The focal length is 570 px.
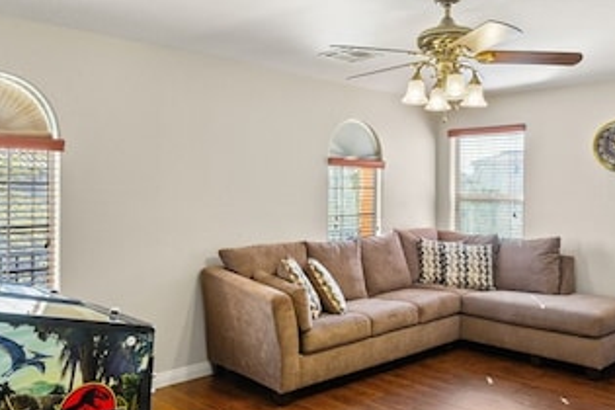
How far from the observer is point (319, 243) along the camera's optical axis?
483cm

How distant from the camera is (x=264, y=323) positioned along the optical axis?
3750 millimetres

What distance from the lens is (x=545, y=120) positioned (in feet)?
17.4

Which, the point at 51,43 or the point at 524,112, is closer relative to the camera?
the point at 51,43

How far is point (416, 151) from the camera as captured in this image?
6059 millimetres

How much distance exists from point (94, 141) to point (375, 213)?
2.85m

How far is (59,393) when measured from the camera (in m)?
1.39

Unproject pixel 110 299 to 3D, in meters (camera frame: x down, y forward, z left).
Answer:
(0.62, 3.85, 1.28)

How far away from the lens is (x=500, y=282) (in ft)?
16.9

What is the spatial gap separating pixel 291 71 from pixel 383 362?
2.44 metres

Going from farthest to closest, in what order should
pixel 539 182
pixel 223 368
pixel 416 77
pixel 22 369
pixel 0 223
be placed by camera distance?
pixel 539 182, pixel 223 368, pixel 0 223, pixel 416 77, pixel 22 369

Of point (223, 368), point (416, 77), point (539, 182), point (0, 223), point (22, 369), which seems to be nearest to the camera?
point (22, 369)

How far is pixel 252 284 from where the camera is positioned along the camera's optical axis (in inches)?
157

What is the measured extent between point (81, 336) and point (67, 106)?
104 inches

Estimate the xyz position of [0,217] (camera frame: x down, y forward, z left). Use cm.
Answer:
(7, 354, 181)

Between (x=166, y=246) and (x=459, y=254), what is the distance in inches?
106

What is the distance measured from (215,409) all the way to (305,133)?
2.37m

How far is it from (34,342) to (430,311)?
3.66 m

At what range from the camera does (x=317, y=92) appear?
5.05 metres

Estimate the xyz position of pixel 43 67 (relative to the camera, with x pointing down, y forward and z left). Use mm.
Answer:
(-844, 3603, 1599)

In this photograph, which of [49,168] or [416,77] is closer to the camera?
[416,77]

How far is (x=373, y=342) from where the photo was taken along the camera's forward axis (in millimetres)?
4186
